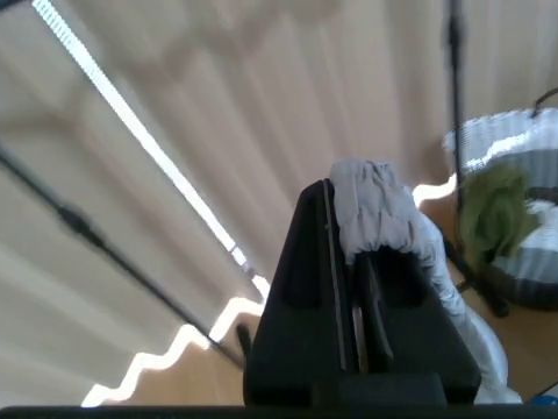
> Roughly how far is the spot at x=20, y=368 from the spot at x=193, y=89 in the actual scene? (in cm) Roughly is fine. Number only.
96
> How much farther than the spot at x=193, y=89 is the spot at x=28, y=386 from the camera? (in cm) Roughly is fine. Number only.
38
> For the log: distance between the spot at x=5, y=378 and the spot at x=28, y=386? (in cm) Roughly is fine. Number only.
8
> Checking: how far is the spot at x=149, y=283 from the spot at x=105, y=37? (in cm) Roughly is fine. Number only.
45
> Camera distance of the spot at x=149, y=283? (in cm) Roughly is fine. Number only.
76
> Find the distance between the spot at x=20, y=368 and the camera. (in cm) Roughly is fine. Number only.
113
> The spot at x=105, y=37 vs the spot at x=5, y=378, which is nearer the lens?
spot at x=105, y=37
